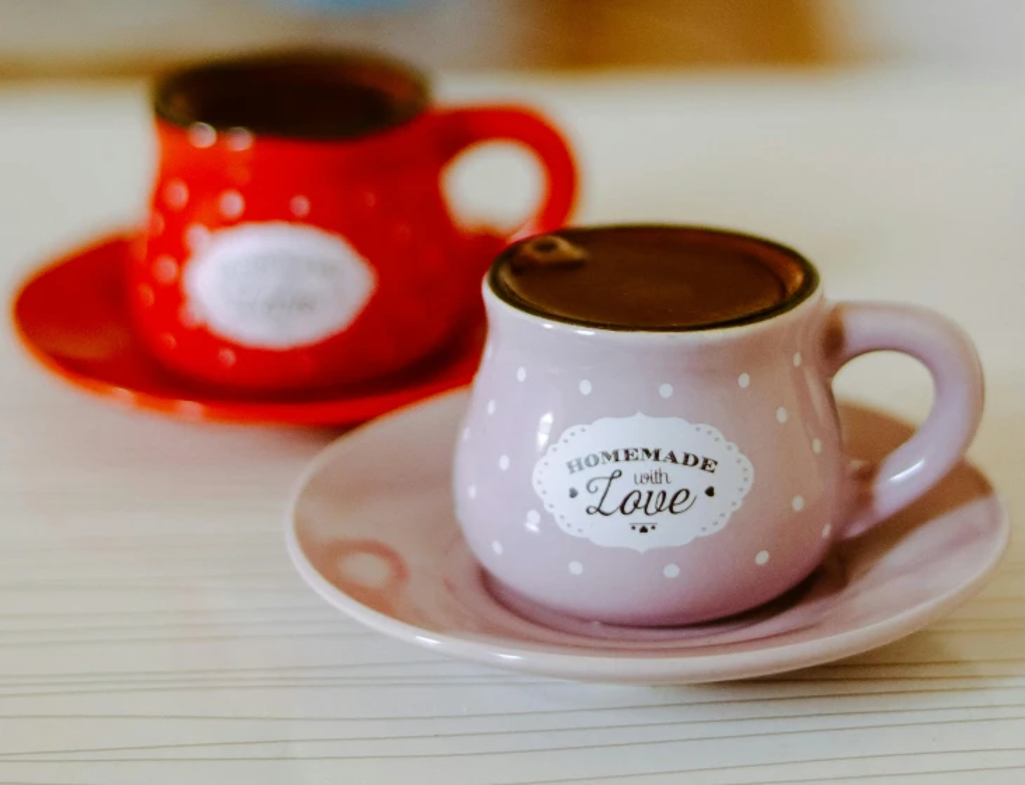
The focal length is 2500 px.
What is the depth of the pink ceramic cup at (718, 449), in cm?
38.3
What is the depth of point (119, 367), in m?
0.480
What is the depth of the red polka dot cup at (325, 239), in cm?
46.2
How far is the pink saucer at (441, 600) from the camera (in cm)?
39.3
